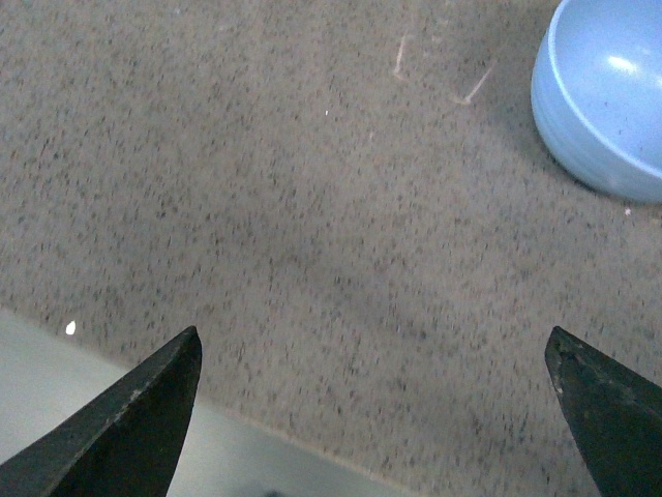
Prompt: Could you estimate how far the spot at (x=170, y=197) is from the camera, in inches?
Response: 8.7 inches

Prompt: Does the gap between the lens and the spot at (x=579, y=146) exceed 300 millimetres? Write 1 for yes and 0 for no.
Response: 0

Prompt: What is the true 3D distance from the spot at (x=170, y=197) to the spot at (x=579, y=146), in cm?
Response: 21.1 centimetres

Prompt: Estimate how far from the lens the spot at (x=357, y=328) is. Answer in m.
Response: 0.207 metres

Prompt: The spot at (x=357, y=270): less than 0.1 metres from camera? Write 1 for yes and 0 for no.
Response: 0

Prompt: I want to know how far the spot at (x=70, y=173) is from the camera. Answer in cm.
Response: 22.1 centimetres

